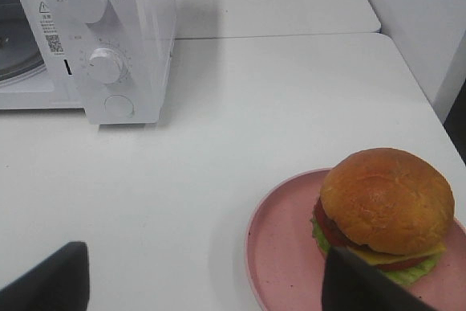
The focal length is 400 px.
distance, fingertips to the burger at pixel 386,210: 240 mm
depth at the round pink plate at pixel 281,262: 382 mm
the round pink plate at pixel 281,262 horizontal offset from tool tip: 72 mm right
